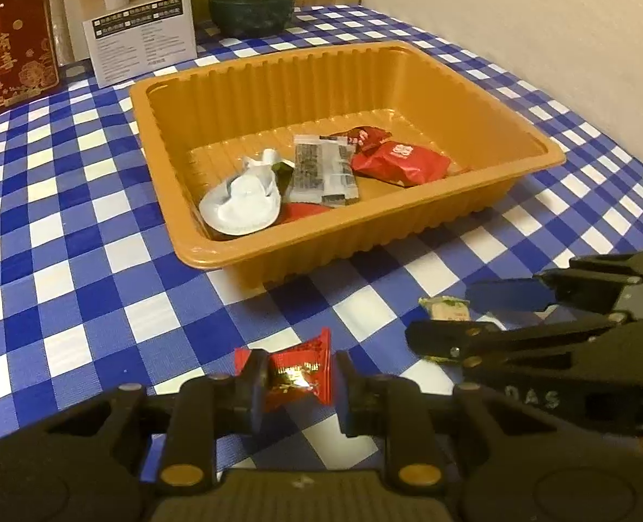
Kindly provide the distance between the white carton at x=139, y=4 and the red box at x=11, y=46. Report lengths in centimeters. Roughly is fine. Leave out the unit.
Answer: 16
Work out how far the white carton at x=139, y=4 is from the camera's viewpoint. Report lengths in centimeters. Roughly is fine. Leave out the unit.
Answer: 36
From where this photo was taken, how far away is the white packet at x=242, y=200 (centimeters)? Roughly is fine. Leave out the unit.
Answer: 22
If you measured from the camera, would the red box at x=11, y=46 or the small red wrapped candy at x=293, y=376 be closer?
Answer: small red wrapped candy
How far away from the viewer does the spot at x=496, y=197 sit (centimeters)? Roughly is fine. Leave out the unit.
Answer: 29
